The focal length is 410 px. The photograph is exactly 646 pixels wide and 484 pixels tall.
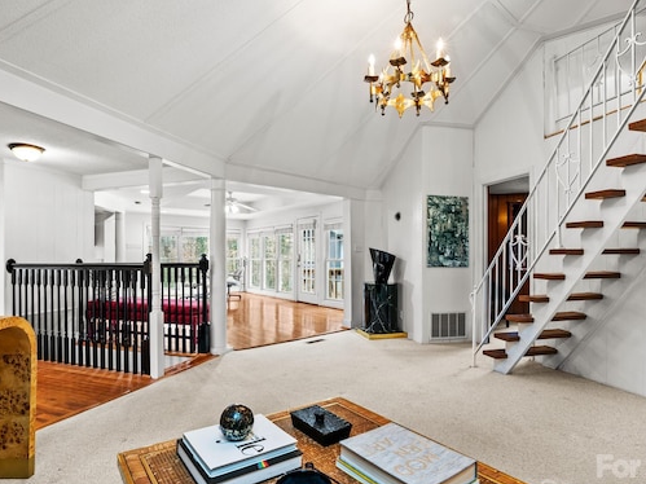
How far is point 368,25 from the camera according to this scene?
3786mm

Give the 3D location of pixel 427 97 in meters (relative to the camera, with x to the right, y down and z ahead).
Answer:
(0.81, -1.11, 3.19)

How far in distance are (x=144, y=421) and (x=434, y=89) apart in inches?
124

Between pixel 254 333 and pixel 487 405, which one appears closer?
pixel 487 405

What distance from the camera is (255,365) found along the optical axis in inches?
163

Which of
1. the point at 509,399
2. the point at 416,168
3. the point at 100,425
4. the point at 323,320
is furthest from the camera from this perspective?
the point at 323,320

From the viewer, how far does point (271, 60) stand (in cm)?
358

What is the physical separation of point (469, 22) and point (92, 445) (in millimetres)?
4869

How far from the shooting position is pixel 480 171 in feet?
17.1

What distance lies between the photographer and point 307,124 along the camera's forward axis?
4634mm

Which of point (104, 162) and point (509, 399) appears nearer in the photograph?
point (509, 399)

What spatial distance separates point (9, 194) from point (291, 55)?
3.88m

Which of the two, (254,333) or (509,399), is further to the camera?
(254,333)

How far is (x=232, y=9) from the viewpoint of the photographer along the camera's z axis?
292 centimetres

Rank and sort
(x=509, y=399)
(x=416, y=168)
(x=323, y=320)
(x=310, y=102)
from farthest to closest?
(x=323, y=320) > (x=416, y=168) > (x=310, y=102) > (x=509, y=399)

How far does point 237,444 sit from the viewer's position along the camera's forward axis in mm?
1170

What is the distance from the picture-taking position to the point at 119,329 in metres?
4.03

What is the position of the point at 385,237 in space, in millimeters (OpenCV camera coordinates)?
(928, -62, 6136)

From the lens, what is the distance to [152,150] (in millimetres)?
3662

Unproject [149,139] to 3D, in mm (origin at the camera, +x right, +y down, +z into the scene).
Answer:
(-1541, -910, 3622)

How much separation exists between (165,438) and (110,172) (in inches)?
168

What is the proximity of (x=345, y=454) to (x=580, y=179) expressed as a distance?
4.00m

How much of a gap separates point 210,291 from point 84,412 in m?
1.89
